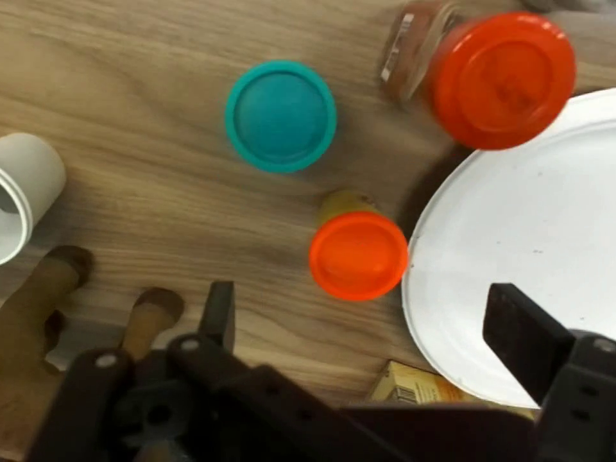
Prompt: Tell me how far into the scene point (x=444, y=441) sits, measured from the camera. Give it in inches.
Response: Approximately 3.5 inches

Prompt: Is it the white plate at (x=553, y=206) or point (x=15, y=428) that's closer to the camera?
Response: Point (x=15, y=428)

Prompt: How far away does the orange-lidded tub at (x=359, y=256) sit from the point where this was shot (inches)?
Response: Approximately 9.1 inches

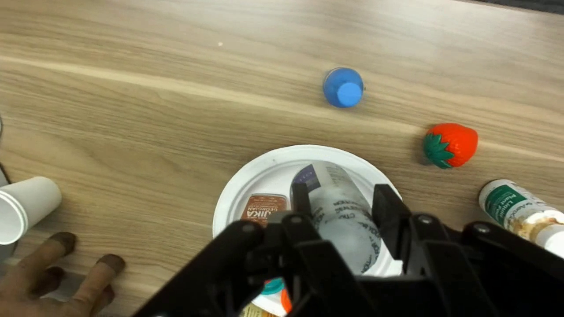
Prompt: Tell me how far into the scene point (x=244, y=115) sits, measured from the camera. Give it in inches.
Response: Approximately 13.6 inches

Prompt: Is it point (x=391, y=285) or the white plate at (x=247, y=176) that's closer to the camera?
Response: Point (x=391, y=285)

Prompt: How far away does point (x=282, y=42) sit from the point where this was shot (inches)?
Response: Approximately 12.6 inches

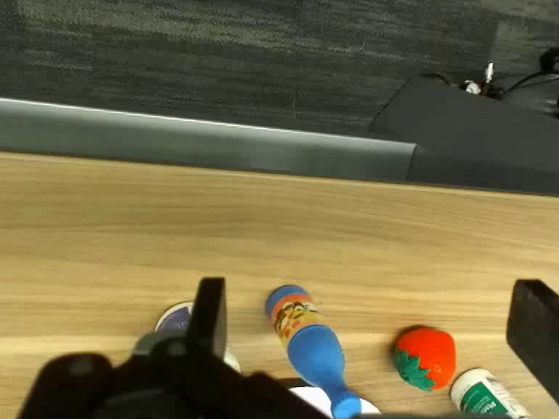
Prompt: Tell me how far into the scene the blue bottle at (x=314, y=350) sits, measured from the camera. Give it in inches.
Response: Approximately 12.2 inches

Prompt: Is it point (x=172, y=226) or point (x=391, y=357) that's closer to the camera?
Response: Point (x=172, y=226)

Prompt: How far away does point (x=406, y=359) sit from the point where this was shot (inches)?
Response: Approximately 15.7 inches

